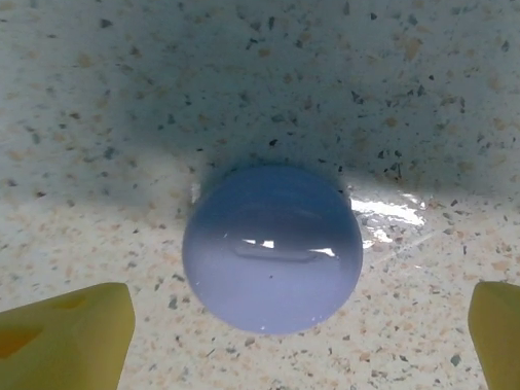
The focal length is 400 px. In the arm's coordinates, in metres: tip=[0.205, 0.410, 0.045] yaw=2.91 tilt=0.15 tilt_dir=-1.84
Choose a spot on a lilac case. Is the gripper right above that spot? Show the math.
Lilac case: at (272, 247)
Going straight down, the gripper lands at: (299, 272)
Gap right in the picture ≈ -0.007 m
Gap up in the picture ≈ 0.007 m
Picture right, in the arm's axes = (cos(yaw), sin(yaw)) = (cos(2.91), sin(2.91)) = (-0.973, 0.230)
Picture up, in the arm's axes = (-sin(yaw), cos(yaw)) = (-0.230, -0.973)
Move = gap right × picture right + gap up × picture up = -0.007 × (-0.973, 0.230) + 0.007 × (-0.230, -0.973) = (0.005, -0.008) m
Goal = tip + move = (0.205, 0.410) + (0.005, -0.008) = (0.210, 0.402) m
Length of the move = √(0.005² + (-0.008)²) = 0.009 m
Lined up (within 0.02 m)? 0.009 < 0.02, so yes
